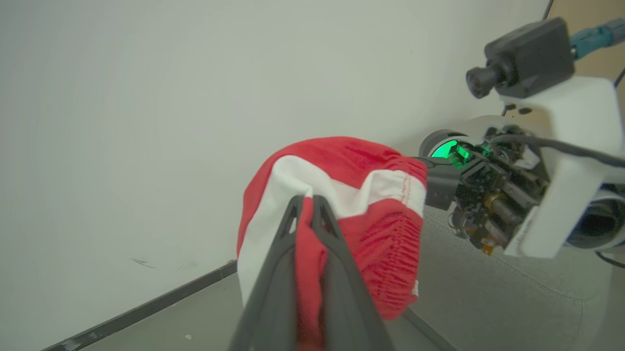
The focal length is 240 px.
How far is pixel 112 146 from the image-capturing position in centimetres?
38.6

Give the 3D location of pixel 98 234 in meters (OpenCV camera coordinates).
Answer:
(-0.396, 0.124, 0.430)

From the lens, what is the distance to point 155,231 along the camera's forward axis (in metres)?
0.50

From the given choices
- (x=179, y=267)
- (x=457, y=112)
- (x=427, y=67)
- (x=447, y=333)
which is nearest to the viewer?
(x=447, y=333)

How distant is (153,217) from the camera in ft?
1.59

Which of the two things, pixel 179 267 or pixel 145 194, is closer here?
pixel 145 194

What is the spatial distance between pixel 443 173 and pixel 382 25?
23.85 inches

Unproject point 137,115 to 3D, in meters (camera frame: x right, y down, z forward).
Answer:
(-0.289, -0.088, 0.391)

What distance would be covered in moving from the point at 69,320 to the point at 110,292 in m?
0.09

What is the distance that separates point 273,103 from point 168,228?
360 millimetres

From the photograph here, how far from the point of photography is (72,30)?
29.9cm

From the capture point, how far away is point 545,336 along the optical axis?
0.33 metres

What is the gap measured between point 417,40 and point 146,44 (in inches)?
28.57

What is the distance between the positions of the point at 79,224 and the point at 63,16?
1.085 feet

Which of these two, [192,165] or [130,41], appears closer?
[130,41]

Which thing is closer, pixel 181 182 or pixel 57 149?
pixel 57 149

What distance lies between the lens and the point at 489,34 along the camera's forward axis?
0.98 meters

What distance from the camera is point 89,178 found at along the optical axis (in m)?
0.38

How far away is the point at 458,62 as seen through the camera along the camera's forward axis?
936 mm

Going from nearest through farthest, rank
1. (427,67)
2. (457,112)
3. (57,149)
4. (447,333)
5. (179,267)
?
1. (57,149)
2. (447,333)
3. (179,267)
4. (427,67)
5. (457,112)

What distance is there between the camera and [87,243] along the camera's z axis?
42.4 cm

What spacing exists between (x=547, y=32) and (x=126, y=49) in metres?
0.47

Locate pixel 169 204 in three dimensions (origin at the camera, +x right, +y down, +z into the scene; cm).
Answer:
(-29.6, 7.5, 49.3)
